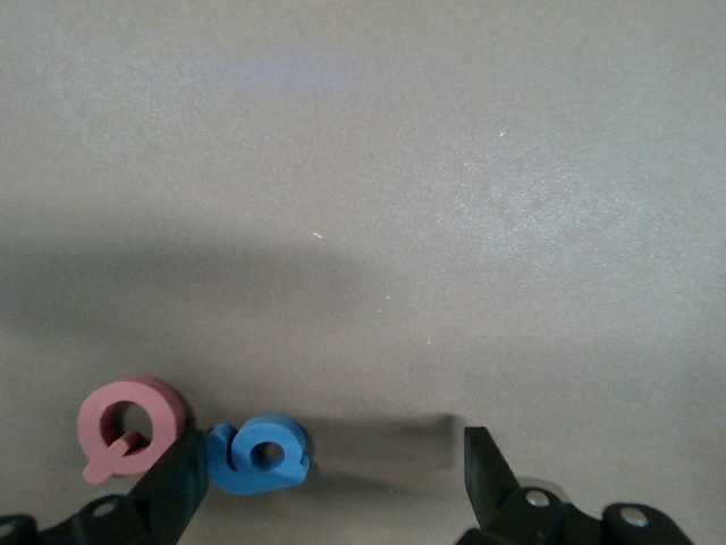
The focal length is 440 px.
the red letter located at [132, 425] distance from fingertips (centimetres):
7.2
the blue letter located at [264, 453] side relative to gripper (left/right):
left
